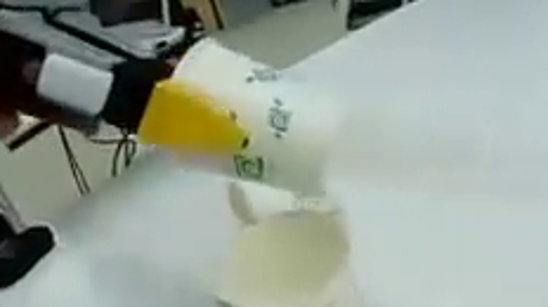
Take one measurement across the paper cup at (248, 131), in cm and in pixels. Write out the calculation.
Physical size ≈ 5.9 cm
Edge pixels: (230, 174), (275, 70)
Size in pixels = √((275 - 230)² + (174 - 70)²) = 113 px
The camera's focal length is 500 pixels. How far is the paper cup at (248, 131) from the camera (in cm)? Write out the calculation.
Depth = focal length × physical size / size in pixels = 500 × 5.9 / 113 = 26.1 cm
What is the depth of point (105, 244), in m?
0.514
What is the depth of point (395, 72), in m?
0.733
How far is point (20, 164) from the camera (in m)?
2.714
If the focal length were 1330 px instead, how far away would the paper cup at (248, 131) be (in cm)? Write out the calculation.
Depth = focal length × physical size / size in pixels = 1330 × 5.9 / 113 = 69.4 cm
